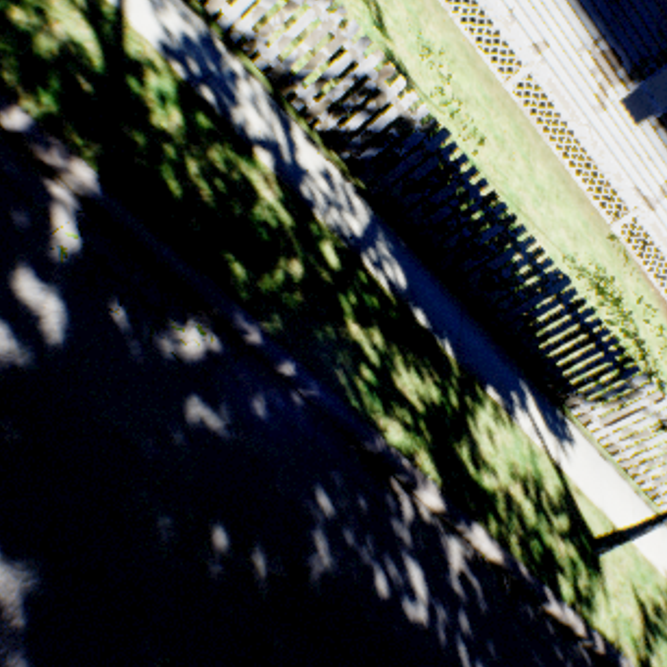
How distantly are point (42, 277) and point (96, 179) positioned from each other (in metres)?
0.98

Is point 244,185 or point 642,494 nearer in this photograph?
point 244,185

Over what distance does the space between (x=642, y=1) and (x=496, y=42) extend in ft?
16.7

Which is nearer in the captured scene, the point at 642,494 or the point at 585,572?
the point at 585,572

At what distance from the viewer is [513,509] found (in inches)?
288

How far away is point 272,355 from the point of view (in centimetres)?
583

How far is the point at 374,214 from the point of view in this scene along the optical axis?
27.4 feet

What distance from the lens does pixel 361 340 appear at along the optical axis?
6.84 meters

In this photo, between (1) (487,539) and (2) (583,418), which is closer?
(1) (487,539)

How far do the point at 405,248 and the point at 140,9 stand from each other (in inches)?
148

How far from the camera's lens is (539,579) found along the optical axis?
7015 mm

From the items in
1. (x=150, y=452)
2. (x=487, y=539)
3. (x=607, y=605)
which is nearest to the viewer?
(x=150, y=452)

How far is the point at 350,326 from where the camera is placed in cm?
681

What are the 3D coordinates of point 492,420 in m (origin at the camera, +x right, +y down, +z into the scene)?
(1.88, 1.01, 7.94)

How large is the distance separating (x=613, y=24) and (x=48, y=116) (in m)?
14.7

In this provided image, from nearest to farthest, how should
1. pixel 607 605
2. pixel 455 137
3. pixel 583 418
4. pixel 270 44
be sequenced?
pixel 607 605, pixel 270 44, pixel 583 418, pixel 455 137

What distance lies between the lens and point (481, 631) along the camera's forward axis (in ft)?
20.2

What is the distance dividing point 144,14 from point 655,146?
14435 mm

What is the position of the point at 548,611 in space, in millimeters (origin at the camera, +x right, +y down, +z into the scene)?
(2247, 2864, 7000)

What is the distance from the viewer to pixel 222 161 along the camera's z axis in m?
6.64

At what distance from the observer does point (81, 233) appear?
5.20 meters

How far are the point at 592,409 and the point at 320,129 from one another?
20.2 feet

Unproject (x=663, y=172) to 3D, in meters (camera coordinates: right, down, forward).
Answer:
(8.86, -4.31, 17.30)
